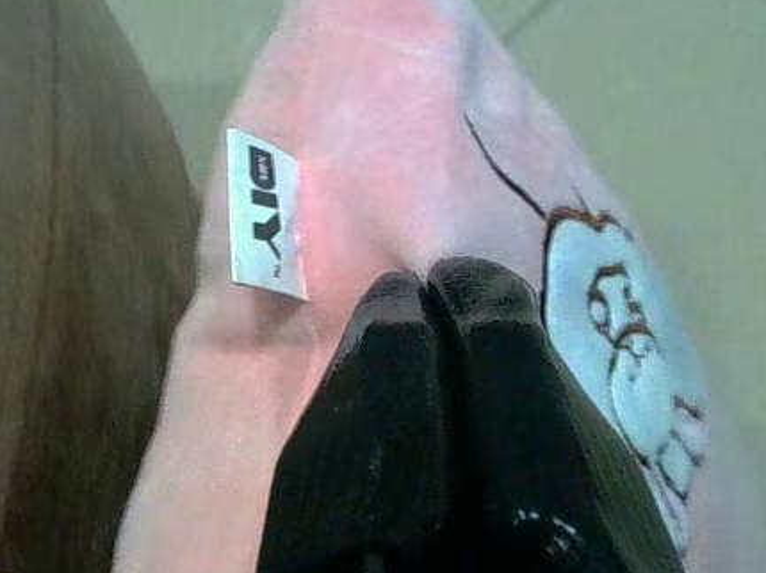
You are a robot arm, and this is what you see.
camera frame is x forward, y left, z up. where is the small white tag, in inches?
(5.5, 0.9, 0.5)
